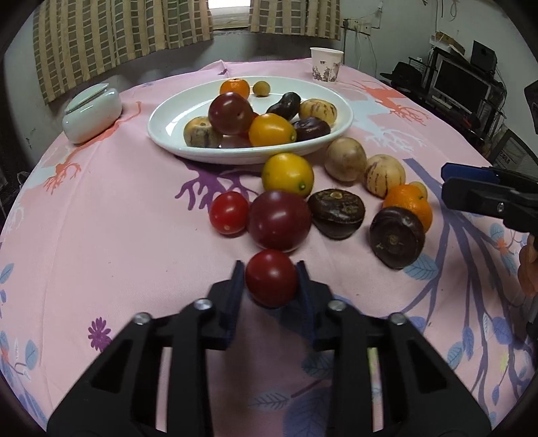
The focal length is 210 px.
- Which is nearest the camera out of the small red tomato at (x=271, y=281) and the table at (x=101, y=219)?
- The small red tomato
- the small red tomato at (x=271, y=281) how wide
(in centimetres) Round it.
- 3 cm
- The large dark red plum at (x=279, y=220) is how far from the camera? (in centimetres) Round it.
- 11 cm
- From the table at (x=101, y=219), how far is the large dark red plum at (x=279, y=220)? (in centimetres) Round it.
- 17 cm
